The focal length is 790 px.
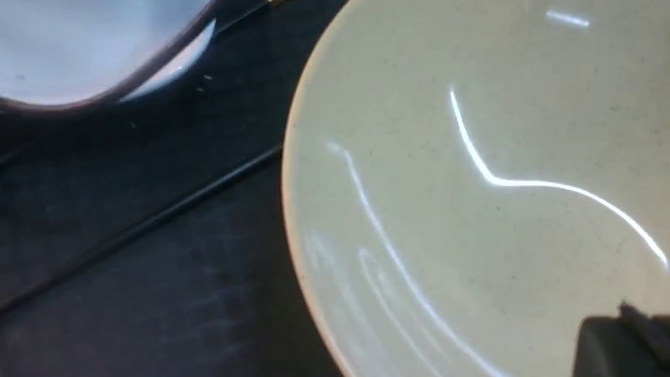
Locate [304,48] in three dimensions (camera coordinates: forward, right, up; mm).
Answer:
(349, -14, 62)

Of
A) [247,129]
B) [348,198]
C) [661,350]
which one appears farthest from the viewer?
[247,129]

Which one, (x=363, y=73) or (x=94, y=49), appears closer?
(x=363, y=73)

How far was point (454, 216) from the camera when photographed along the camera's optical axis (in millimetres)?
304

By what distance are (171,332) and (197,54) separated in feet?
0.36

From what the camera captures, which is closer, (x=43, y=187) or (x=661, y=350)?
(x=661, y=350)

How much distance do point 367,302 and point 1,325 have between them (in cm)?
12.9

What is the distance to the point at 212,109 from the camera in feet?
1.08

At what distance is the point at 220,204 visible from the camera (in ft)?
1.02

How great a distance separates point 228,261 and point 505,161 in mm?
117

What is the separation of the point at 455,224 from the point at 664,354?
0.675 ft

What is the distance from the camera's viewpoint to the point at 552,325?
0.30m

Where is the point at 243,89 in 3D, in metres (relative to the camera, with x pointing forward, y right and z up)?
(0.336, -0.039, 0.042)

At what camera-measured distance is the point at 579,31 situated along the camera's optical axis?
0.995ft

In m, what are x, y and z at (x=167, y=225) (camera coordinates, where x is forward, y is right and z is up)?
(0.304, -0.064, -0.014)

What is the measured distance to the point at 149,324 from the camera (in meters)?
0.28

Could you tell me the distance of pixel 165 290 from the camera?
0.958ft

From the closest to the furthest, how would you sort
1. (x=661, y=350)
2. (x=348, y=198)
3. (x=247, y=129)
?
(x=661, y=350), (x=348, y=198), (x=247, y=129)

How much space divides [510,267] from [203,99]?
0.14m

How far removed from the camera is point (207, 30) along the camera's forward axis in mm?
319

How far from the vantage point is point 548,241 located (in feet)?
1.02

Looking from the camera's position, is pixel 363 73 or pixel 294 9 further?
pixel 294 9

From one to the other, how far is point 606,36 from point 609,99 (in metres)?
0.03
